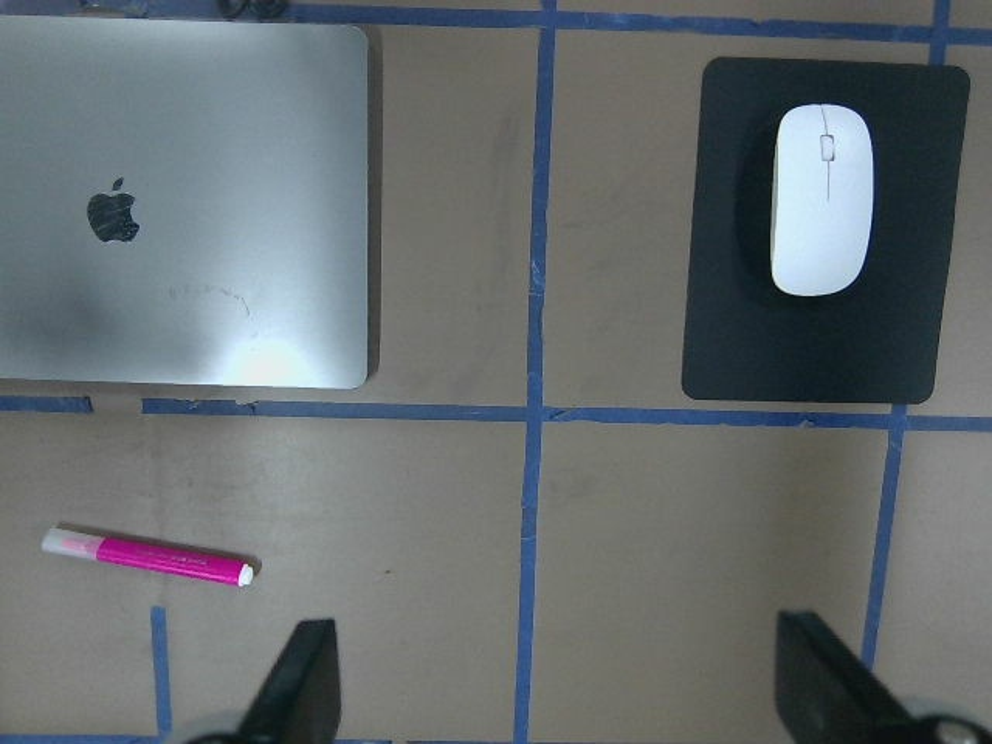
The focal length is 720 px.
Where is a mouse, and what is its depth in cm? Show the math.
Location: (825, 158)
Opposite edges: (818, 295), (827, 105)
Span in the image = sqrt((827 - 818)**2 + (295 - 105)**2) = 190 px
Physical span ~ 11.0 cm
Depth = focal length * physical span / span in the image = 720 * 11.0 / 190 = 41.7 cm
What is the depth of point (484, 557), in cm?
47.2
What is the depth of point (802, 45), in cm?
42.3
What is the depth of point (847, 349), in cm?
45.4
